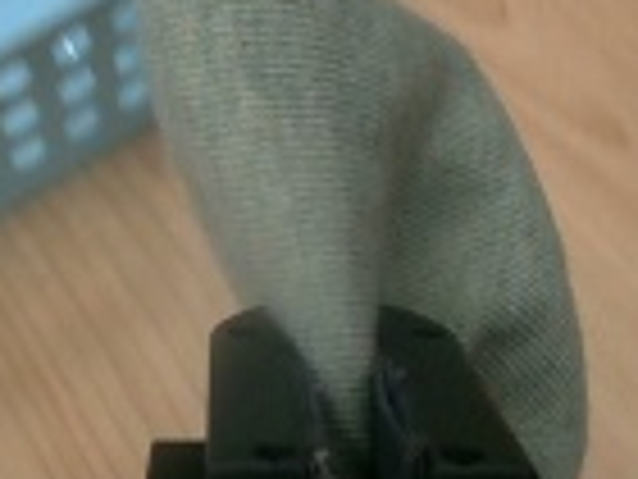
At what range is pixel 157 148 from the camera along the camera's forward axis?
0.869 ft

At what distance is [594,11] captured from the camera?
0.306 metres

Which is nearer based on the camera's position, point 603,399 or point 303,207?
point 303,207

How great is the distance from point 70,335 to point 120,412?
2.4 centimetres

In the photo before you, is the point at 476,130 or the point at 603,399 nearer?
the point at 476,130

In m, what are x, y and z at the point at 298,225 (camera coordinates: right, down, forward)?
(-0.002, -0.001, 0.099)

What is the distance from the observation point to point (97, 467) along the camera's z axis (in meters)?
0.225

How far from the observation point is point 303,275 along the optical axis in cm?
10.1

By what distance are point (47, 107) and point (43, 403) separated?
0.069m

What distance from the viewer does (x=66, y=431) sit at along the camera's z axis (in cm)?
22.8

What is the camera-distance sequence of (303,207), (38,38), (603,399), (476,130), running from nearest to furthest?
(303,207) → (476,130) → (38,38) → (603,399)

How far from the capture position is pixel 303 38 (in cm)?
9.8

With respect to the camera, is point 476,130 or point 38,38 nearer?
point 476,130

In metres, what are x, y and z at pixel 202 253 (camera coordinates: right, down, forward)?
(-0.030, 0.004, 0.253)

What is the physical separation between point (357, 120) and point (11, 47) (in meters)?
0.099

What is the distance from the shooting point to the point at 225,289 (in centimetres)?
25.0

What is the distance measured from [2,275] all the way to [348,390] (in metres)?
0.164

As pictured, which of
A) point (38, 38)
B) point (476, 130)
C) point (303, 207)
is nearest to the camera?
point (303, 207)

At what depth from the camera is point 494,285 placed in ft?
0.433

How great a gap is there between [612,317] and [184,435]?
114 mm

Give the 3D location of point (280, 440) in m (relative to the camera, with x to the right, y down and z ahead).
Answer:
(-0.003, 0.017, 0.081)

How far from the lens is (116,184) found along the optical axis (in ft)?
0.849

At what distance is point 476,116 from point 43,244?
151mm
